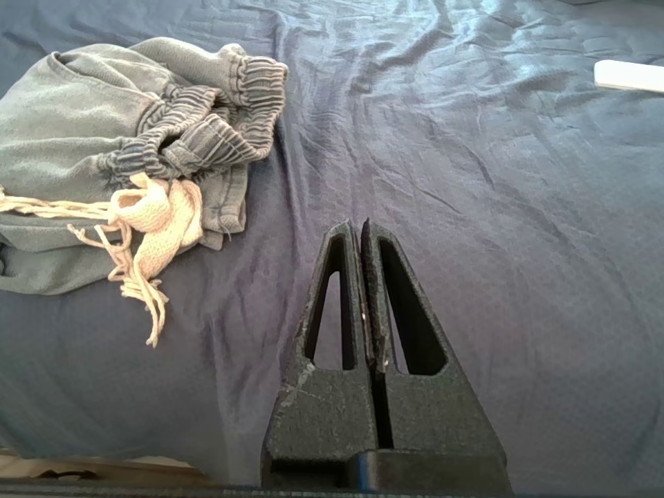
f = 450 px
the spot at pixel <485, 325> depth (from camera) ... 33.2 cm
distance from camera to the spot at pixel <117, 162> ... 34.3 cm
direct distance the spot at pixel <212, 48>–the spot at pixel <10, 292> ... 42.7 cm
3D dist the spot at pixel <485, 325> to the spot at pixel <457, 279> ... 4.0 cm
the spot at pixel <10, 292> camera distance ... 35.0 cm
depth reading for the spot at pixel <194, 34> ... 64.9 cm
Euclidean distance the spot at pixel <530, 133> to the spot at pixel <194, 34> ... 49.3 cm
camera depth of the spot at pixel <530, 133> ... 46.0 cm
